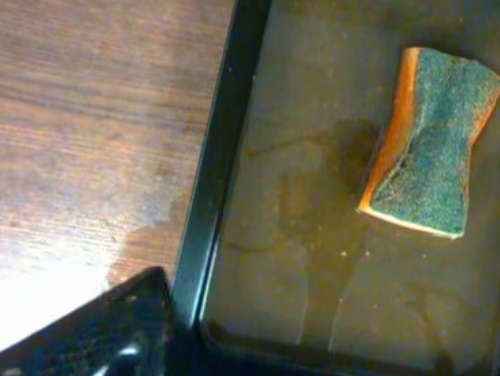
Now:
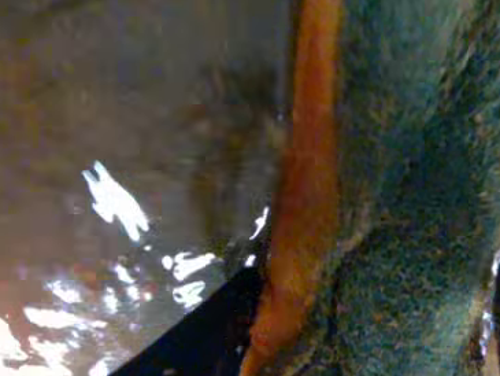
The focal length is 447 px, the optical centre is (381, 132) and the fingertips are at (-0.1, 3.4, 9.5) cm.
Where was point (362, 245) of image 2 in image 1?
[420, 132]
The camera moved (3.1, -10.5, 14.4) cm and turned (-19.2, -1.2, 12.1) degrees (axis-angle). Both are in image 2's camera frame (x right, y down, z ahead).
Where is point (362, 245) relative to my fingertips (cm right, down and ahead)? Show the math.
In image 1: (420, 132)
Lens distortion: small
With the camera's turn undone = (420, 132) rotated by (19.2, 1.2, -12.1) degrees = (415, -33)
Disparity in y = -33 - 245 = -278 px
Pixels from centre = -33 - 132 = -165 px
Depth = (focal length · move down - pixels from centre · move ahead) / disparity = (447 · (-10.5) - (-165) · 14.4) / (-278) = (-4693.5 - (-2376)) / (-278) = -2317.5 / (-278) = 8.3 cm
Right of the camera = (x - centre x) · depth / focal length = (362 - 381) · 8.3 / 447 = -0.4 cm
Down from the camera = (y - centre y) · depth / focal length = (245 - 132) · 8.3 / 447 = 2.1 cm
From the fingertips = (right, down, depth) - fingertips = (-0.4, 2.1, 8.3) - (-0.1, 3.4, 9.5) = (-0.3, -1.3, -1.2) cm
Would closing now pinch that exact spot? maybe
